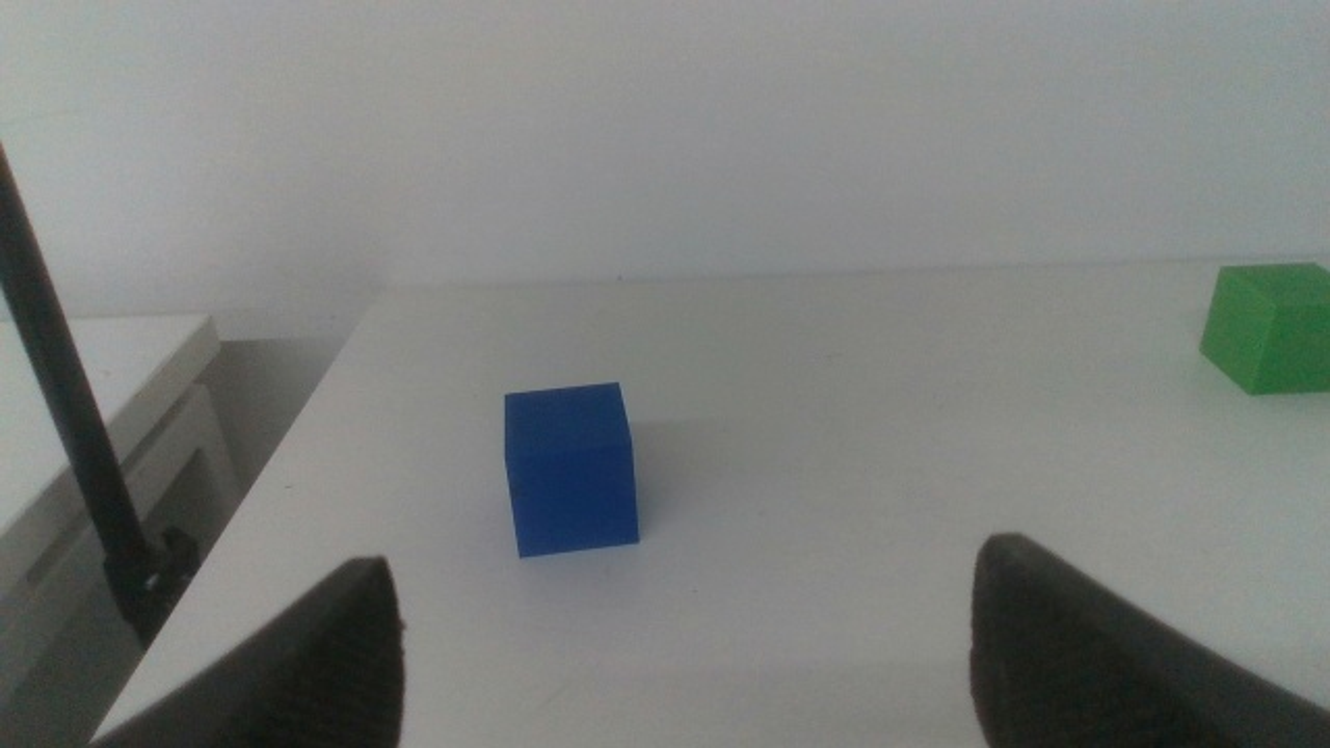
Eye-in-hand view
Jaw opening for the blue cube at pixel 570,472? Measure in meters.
0.048

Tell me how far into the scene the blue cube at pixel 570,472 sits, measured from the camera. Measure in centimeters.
36.2

